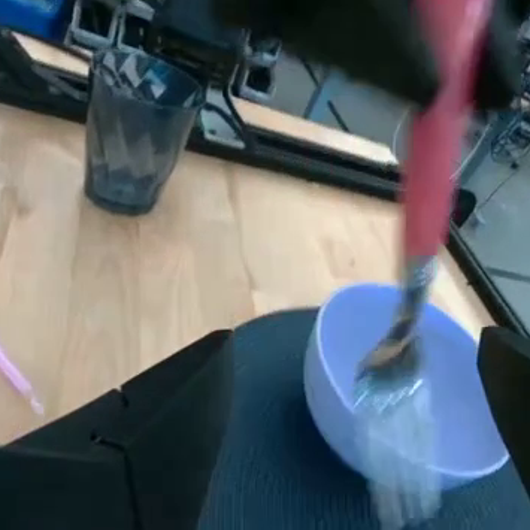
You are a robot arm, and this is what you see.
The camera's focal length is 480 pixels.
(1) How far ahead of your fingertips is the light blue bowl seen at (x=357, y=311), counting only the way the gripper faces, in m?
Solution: 0.219 m
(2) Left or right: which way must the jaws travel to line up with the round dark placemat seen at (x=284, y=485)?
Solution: left
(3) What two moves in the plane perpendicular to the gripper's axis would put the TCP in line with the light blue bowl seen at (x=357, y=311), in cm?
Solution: right: 2.4 cm, down: 9.9 cm
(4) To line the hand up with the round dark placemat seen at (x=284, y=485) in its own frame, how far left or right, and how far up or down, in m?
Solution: left: 0.026 m, down: 0.178 m
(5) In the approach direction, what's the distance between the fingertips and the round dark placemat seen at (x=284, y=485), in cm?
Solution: 13.5 cm
